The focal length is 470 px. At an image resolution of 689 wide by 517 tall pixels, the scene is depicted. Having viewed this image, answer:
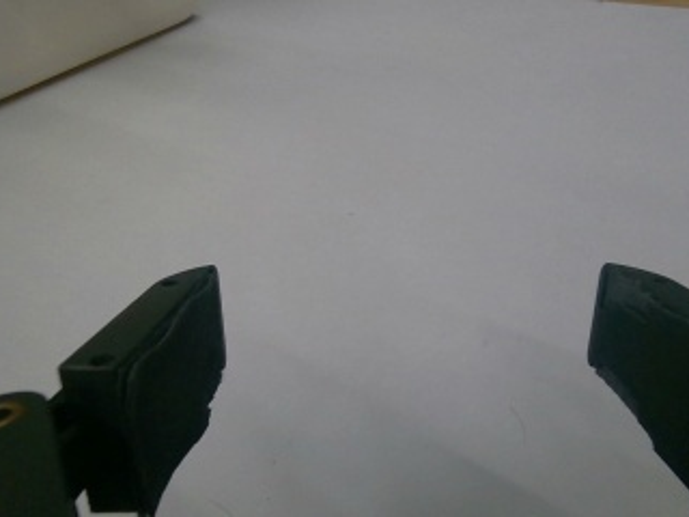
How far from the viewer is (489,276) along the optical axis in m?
0.171

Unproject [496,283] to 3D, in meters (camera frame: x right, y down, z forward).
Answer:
(0.056, 0.009, 0.168)

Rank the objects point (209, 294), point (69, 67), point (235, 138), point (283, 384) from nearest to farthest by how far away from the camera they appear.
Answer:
point (209, 294) → point (283, 384) → point (235, 138) → point (69, 67)

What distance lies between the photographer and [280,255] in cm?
19.1

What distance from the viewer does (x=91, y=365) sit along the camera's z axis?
64mm

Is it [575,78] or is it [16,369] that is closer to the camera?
[16,369]

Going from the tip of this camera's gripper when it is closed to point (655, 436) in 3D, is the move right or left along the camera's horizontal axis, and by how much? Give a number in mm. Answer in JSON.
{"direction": "right", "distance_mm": 37}

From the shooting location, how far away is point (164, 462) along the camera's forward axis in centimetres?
7.2

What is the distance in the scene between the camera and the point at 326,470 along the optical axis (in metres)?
0.128

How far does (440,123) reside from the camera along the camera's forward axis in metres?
0.252

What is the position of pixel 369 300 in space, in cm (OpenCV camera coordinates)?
(0.9, 1.5, 16.9)

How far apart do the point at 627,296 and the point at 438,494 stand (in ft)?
0.238

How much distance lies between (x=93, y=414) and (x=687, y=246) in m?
0.199

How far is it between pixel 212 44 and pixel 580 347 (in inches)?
13.81

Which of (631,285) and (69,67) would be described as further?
(69,67)

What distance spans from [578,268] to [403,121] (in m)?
0.131

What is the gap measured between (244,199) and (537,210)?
0.429ft

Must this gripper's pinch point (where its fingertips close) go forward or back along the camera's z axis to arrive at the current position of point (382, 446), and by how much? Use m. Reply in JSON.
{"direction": "forward", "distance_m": 0.019}

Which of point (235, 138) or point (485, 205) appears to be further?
point (235, 138)

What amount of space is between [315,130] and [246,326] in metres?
0.135

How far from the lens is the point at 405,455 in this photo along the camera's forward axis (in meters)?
0.128

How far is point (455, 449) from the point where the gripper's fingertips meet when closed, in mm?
52

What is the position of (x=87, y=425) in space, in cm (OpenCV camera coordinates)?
(-3.5, 2.3, 6.5)

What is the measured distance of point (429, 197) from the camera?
20.8 centimetres

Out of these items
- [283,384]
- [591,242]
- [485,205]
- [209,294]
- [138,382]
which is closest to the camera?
[138,382]

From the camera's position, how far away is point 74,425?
0.212 ft

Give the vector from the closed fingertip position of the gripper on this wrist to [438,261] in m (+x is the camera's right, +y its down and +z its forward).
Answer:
(0.022, -0.005, 0.067)
